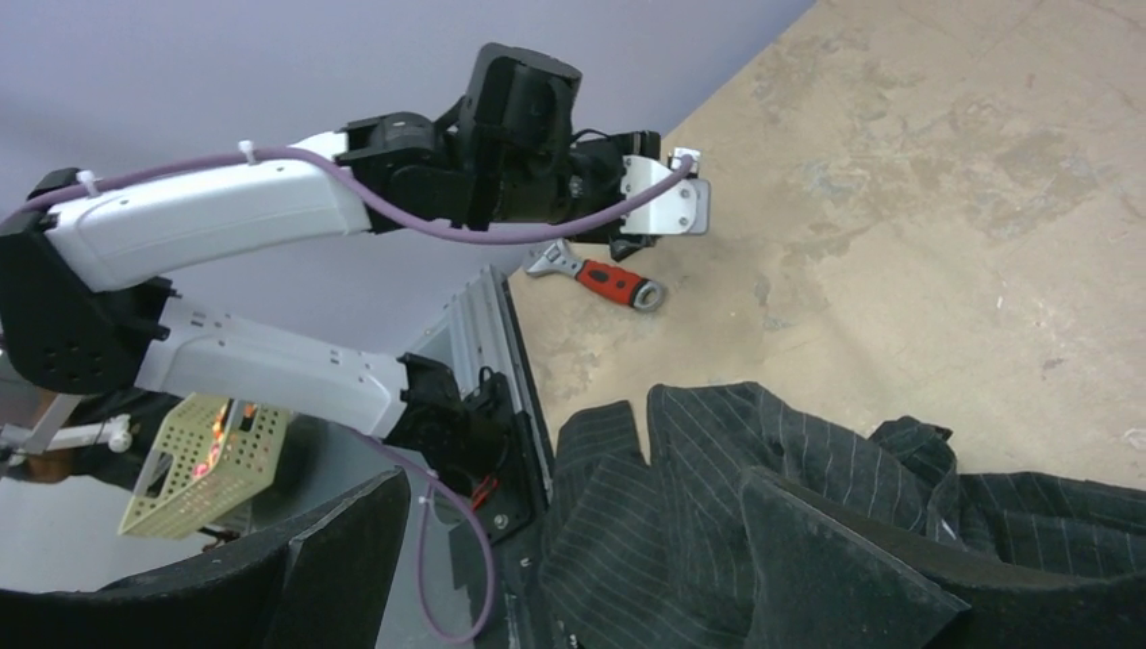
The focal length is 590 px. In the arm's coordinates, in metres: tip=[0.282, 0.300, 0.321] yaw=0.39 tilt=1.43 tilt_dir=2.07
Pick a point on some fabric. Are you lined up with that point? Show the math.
Fabric: pixel (650, 575)
Going straight down, the gripper lands at: (901, 644)
Gap right in the image ≈ -0.158 m
Gap up in the image ≈ 0.064 m
Image right, in the arm's axes = (cos(yaw), sin(yaw)) = (cos(0.39), sin(0.39)) = (0.925, 0.380)
Image up, in the arm's axes = (-sin(yaw), cos(yaw)) = (-0.380, 0.925)
Move = gap right × image right + gap up × image up = -0.158 × (0.925, 0.380) + 0.064 × (-0.380, 0.925) = (-0.170, -0.001) m
New position = tip + move = (0.282, 0.300) + (-0.170, -0.001) = (0.112, 0.299) m
Distance to move = √((-0.170)² + (-0.001)²) = 0.170 m
Lined up (within 0.02 m)? 0.170 ≥ 0.02, so no
